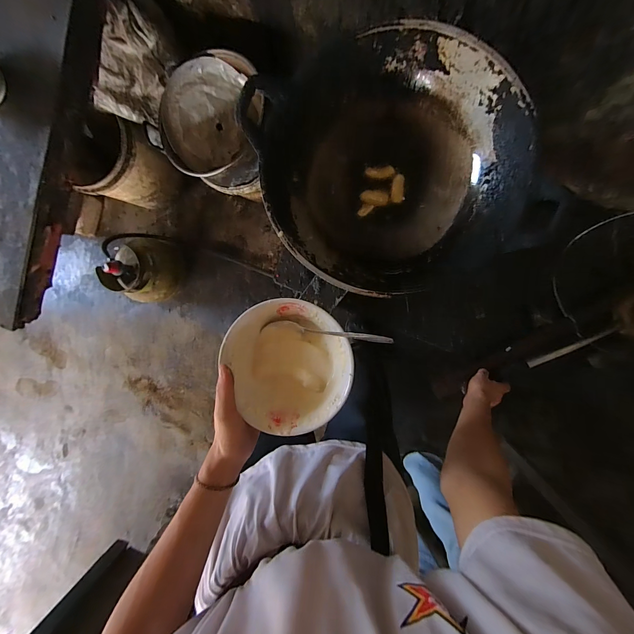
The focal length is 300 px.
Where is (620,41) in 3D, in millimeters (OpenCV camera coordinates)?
(596, -541, 597)

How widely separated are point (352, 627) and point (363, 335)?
0.766 ft

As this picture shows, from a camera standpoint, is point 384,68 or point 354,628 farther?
point 384,68

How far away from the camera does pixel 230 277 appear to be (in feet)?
4.81

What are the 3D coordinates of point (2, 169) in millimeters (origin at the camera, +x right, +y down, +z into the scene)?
(-681, -320, 658)

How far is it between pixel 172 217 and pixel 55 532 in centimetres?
216.1

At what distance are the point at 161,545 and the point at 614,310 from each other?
1.01 metres

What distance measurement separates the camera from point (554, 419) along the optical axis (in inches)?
51.05

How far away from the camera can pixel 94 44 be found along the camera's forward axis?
0.66 metres

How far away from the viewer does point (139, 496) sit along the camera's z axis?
169.9 centimetres

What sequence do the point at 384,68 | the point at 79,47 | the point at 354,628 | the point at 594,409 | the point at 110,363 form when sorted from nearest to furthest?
the point at 354,628 < the point at 384,68 < the point at 79,47 < the point at 594,409 < the point at 110,363

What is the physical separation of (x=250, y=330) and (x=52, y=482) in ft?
7.83

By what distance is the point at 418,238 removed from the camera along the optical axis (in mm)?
604

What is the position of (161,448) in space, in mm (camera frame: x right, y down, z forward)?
(-854, 722, 1672)

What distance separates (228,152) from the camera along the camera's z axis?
1.01m

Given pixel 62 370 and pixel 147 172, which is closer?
pixel 147 172

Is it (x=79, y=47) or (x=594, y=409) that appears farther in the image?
(x=594, y=409)

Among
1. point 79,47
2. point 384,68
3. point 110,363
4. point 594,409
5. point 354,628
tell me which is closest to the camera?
point 354,628

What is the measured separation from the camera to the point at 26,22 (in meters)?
0.61

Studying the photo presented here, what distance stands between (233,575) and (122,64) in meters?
1.30

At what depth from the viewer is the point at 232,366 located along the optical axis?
1.214 feet

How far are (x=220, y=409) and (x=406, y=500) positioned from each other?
356 millimetres

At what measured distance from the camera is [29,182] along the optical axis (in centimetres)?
64.1
